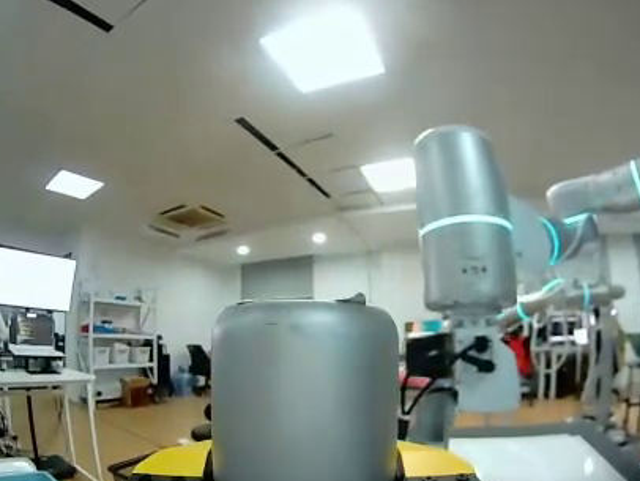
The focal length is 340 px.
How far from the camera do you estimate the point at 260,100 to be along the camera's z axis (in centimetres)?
230.9

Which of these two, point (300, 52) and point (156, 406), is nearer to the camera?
point (300, 52)

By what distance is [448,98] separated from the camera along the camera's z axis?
2.238m

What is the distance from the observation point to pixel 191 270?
5.609 m

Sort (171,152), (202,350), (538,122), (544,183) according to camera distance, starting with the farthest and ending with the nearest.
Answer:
(202,350) → (544,183) → (171,152) → (538,122)

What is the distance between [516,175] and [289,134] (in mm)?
2431

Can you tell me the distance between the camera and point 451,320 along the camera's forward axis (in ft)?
0.941

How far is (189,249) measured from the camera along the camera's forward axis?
212.49 inches

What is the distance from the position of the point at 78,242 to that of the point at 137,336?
170.8 centimetres

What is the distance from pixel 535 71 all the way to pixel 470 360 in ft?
8.075

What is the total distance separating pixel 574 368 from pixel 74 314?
7.128 m

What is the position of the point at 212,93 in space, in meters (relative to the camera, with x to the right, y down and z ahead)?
(-0.757, -1.096, 2.179)

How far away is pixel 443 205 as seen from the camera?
29.7 centimetres

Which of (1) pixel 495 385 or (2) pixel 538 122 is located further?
(2) pixel 538 122

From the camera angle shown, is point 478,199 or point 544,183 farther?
point 544,183

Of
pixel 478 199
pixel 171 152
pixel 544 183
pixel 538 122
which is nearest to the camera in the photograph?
pixel 478 199

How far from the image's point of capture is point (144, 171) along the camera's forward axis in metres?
3.045

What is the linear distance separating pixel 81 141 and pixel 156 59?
125.2 cm

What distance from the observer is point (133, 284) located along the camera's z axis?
4.575 meters

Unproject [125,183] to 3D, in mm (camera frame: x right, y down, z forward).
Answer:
(-2116, -714, 3217)

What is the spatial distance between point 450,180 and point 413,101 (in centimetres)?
233.5

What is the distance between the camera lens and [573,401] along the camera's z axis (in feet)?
9.753

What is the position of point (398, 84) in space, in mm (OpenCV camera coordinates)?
(546, -1130, 2154)
